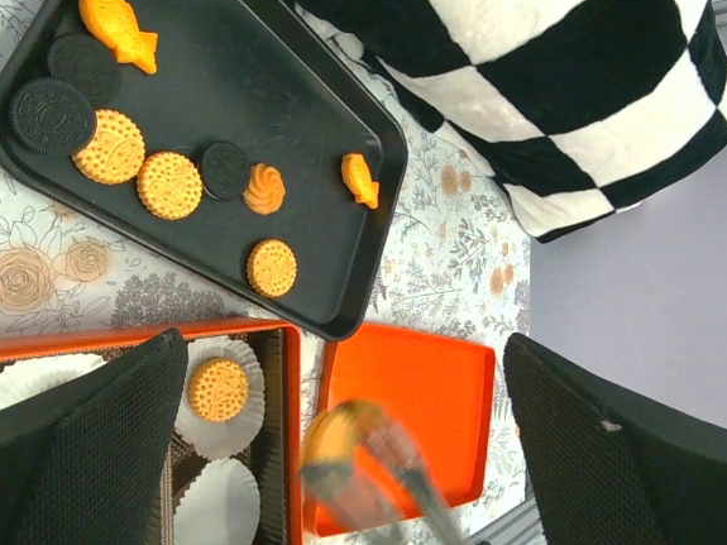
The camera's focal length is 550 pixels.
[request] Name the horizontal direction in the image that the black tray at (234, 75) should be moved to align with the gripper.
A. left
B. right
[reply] B
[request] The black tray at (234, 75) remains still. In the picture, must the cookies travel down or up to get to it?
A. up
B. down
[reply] A
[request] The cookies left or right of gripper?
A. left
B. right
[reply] A
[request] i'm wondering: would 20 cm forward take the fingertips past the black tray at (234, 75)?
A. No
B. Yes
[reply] A
